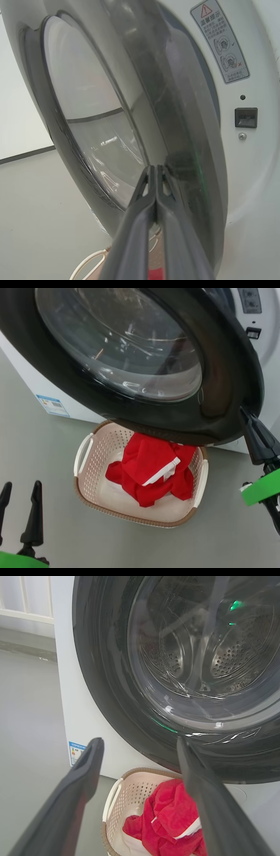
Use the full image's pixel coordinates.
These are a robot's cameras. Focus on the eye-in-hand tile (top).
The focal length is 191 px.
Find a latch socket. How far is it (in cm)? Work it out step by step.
Position in the image: (245, 117)
Edges: (246, 107), (246, 127)
Size in the image = 127 - 107 = 20 px
Real size ≈ 2.2 cm
Depth = focal length * real size / size in the image = 191 * 2.2 / 20 = 21.0 cm
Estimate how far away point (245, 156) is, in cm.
22.9
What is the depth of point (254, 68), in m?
0.181
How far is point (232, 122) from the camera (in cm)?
22.2
